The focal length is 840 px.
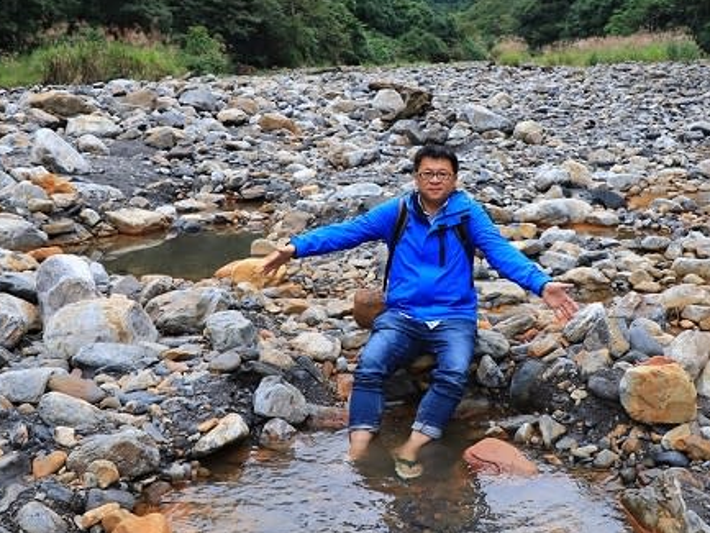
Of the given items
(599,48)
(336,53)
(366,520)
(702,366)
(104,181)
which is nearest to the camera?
(366,520)

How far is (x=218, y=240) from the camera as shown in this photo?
755cm

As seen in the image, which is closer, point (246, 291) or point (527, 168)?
point (246, 291)

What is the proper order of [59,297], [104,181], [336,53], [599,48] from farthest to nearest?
1. [336,53]
2. [599,48]
3. [104,181]
4. [59,297]

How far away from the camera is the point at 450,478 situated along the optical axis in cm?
348

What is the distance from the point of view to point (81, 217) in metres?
7.78

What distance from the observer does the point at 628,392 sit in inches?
142

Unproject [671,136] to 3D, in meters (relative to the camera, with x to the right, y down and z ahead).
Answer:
(4.40, -1.79, 11.21)

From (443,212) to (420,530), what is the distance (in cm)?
165

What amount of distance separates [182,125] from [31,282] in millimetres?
6187

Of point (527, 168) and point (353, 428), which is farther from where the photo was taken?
point (527, 168)

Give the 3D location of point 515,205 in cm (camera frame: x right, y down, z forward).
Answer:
(151, -57, 776)

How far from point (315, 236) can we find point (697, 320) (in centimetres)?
229

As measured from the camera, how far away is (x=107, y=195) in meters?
8.37

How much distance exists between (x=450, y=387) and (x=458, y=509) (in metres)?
0.70

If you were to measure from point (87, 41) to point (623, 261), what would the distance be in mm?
14563

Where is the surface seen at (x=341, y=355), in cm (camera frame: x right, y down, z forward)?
(-6, 47, 462)

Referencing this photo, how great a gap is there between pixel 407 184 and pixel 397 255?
419cm

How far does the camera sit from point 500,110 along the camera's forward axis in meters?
13.5

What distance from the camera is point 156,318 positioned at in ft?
15.9

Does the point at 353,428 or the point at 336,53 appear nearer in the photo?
the point at 353,428

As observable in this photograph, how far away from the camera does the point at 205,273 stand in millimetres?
6492

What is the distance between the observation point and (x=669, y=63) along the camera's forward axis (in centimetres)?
2456
